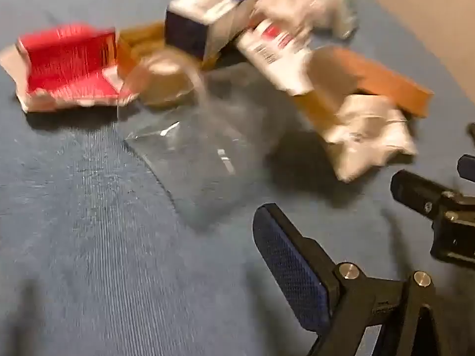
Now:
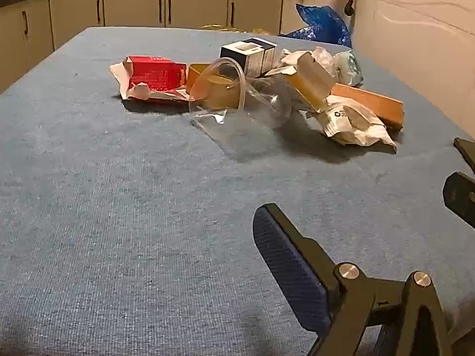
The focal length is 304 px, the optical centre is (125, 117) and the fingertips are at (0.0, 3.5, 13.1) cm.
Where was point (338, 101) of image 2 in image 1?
[355, 109]
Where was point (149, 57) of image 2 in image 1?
[56, 32]
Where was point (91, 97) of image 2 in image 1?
out of view
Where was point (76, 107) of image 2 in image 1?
out of view
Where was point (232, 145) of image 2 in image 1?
[190, 190]
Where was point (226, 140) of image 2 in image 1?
[179, 180]
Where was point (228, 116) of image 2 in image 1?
[181, 132]
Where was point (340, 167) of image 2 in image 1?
[351, 212]
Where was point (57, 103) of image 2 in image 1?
out of view
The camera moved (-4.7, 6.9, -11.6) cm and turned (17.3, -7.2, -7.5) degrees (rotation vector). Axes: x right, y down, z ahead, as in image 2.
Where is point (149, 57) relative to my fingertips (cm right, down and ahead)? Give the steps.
Match in image 1: (56, 32)
Lens distortion: small
Without the rotation = (56, 32) rotated by (-17.3, 7.2, 7.5) degrees = (102, 121)
Shift in y = 121 - 57 = 64 px
Pixels from centre = 121 - 117 = 4 px
Depth = (focal length * move down - pixels from centre * move ahead) / shift = (304 * 6.9 - 4 * (-11.6)) / 64 = (2097.6 - (-46.4)) / 64 = 2144 / 64 = 33.5 cm
Right of the camera: about 2.8 cm
Down from the camera: about -6.7 cm
Offset = (right, down, depth) - fingertips = (2.8, -6.7, 33.5) - (0.0, 3.5, 13.1) = (2.8, -10.2, 20.4) cm
Between the fingers? no
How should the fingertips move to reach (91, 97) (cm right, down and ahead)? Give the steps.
Match in image 1: out of view, so can't triangulate
Estimated depth: about 34.7 cm
Right of the camera = (x - centre x) * depth / focal length = (91 - 125) * 34.7 / 304 = -3.9 cm
Down from the camera = (y - centre y) * depth / focal length = (97 - 117) * 34.7 / 304 = -2.3 cm
Offset = (right, down, depth) - fingertips = (-3.9, -2.3, 34.7) - (0.0, 3.5, 13.1) = (-3.9, -5.8, 21.6) cm
Between the fingers? no
